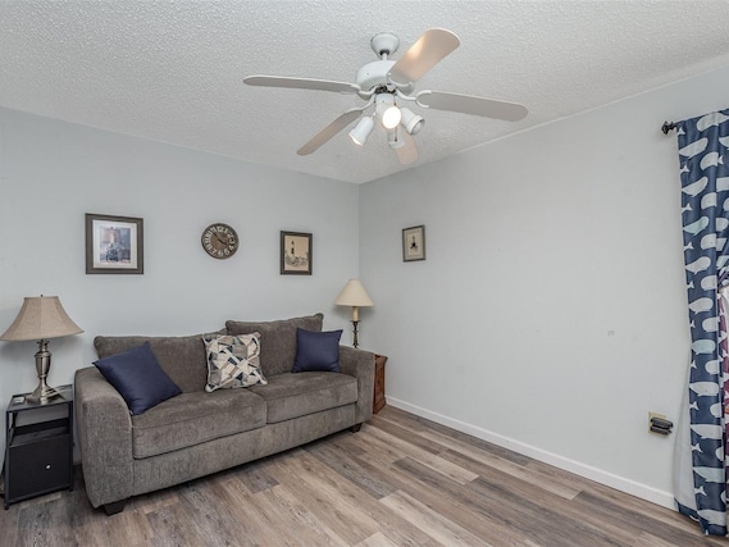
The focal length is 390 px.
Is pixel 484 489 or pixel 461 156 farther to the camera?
pixel 461 156

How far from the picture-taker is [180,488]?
2537 mm

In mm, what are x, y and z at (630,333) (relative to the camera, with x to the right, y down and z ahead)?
(1674, 378, 2478)

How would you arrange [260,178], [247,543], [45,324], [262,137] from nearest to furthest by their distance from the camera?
1. [247,543]
2. [45,324]
3. [262,137]
4. [260,178]

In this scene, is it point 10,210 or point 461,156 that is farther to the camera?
point 461,156

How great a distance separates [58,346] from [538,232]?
142 inches

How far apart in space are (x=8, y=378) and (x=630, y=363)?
406 centimetres

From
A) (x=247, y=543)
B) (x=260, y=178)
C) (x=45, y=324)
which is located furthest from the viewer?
(x=260, y=178)

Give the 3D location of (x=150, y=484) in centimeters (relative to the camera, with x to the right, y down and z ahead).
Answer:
(-128, 126, 233)

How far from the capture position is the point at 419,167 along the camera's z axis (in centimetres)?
390

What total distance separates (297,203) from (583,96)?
2717 mm

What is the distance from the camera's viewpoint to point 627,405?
249cm

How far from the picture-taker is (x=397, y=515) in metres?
2.25

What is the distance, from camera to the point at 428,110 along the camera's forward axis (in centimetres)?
275

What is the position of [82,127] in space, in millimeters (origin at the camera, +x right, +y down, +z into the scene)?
(-2108, -1092, 2909)

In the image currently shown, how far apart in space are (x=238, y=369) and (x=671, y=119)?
131 inches

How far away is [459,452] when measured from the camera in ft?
9.99

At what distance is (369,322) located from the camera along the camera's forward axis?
4.46 metres

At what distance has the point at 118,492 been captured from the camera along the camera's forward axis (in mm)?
2203

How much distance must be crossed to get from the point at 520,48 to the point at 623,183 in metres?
1.17

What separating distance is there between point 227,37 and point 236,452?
8.17 feet

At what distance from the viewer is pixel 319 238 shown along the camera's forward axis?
436 cm

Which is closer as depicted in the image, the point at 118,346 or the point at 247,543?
the point at 247,543
